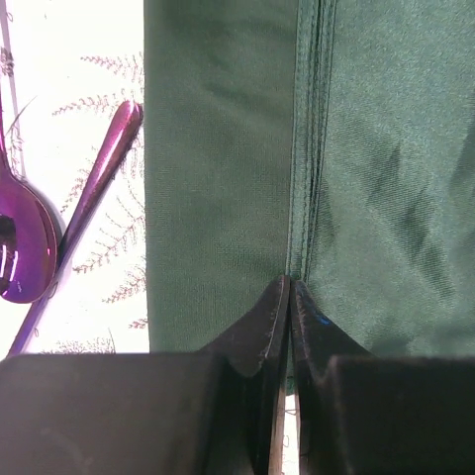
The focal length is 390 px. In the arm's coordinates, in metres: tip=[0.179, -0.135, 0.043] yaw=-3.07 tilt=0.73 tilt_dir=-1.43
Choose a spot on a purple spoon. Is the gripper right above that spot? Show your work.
Purple spoon: pixel (22, 262)
Where the gripper would land: (293, 273)
Offset right in the picture ≈ -0.119 m
Offset up in the picture ≈ 0.005 m
Picture right, in the arm's axes = (cos(yaw), sin(yaw)) = (cos(-3.07), sin(-3.07)) = (-0.997, -0.072)
Picture up, in the arm's axes = (-sin(yaw), cos(yaw)) = (0.072, -0.997)
Move = offset right · picture right + offset up · picture up = -0.119 · (-0.997, -0.072) + 0.005 · (0.072, -0.997) = (0.119, 0.004) m
New position = tip + move = (0.179, -0.135) + (0.119, 0.004) = (0.298, -0.131) m
Distance to move = √(0.119² + 0.004²) = 0.119 m
Lined up (within 0.02 m)? 0.119 ≥ 0.02, so no
